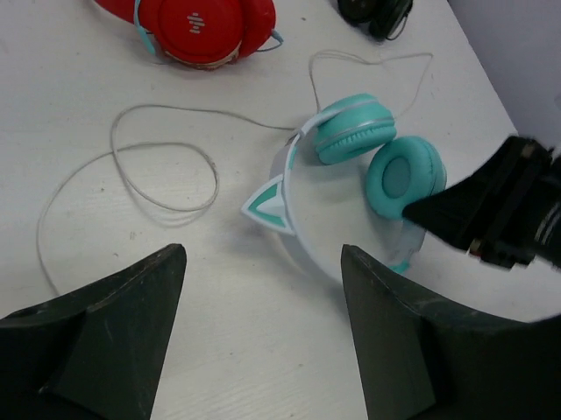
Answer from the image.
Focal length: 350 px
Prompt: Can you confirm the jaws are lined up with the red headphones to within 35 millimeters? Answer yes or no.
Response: No.

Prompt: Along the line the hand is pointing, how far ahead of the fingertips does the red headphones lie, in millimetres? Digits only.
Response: 248

